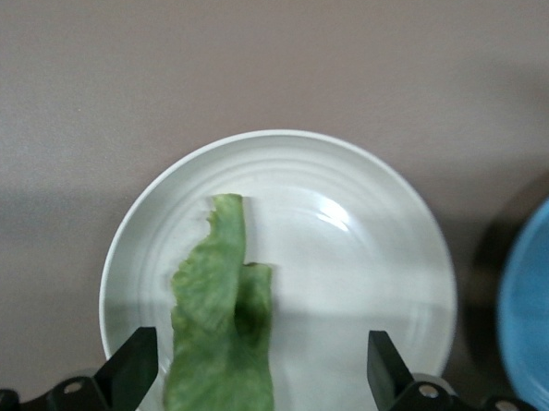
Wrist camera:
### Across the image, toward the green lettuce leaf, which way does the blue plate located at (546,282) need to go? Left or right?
Left.

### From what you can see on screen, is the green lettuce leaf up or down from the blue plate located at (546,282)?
Down.

